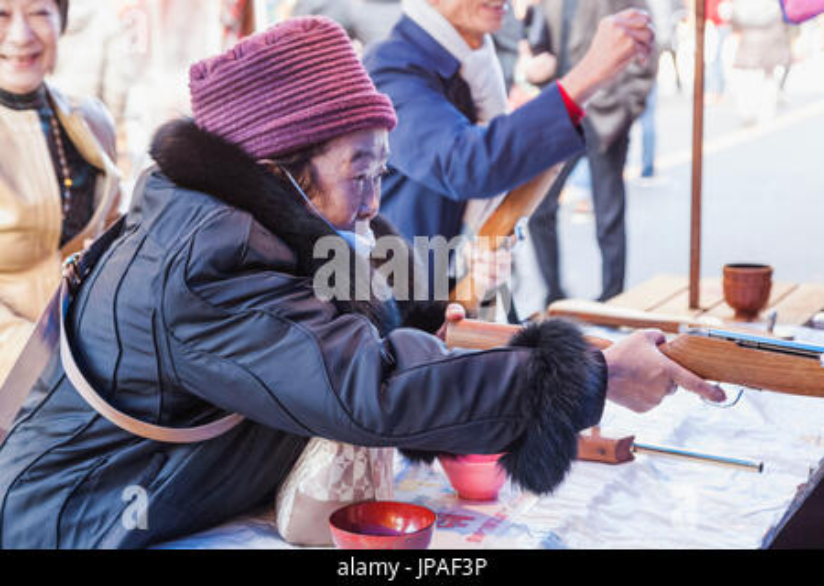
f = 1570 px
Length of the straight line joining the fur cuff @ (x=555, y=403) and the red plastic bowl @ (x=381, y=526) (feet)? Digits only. 1
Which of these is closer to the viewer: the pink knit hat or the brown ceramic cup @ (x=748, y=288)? pink knit hat
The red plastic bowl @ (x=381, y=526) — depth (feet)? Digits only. 6
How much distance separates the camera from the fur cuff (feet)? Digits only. 6
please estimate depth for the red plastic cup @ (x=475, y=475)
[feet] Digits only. 7
